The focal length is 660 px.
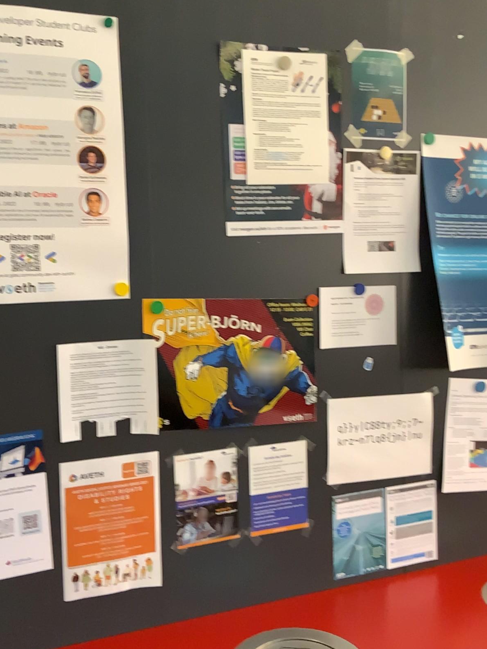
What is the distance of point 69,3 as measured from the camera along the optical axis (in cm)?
130

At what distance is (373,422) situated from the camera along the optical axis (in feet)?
5.38

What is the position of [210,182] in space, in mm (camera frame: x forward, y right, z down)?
(1441, -72, -314)

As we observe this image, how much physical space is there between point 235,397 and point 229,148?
561 mm

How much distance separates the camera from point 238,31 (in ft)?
4.71

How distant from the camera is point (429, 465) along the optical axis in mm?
1711

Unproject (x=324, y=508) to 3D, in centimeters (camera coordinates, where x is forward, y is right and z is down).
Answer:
(161, 20, 45)

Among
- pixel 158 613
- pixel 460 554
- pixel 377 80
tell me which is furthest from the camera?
pixel 460 554

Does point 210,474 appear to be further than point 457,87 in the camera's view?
No

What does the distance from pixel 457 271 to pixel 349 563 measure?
0.78m

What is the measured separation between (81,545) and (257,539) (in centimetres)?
41

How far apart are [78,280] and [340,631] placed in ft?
3.06

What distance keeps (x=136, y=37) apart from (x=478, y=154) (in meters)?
0.91

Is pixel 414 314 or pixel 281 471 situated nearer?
pixel 281 471

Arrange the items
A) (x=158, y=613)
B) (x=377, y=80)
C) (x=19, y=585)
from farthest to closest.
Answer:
(x=377, y=80), (x=158, y=613), (x=19, y=585)

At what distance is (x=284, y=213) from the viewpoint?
1512 mm

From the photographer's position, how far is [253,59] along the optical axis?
145cm

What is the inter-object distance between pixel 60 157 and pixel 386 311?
2.78 ft

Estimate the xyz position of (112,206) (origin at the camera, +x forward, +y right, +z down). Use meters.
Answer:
(1.35, -0.27, -0.25)

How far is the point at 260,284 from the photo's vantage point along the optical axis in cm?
151

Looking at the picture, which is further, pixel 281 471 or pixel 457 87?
pixel 457 87

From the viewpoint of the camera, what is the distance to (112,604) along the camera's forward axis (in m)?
1.43

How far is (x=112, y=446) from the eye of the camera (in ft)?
4.59
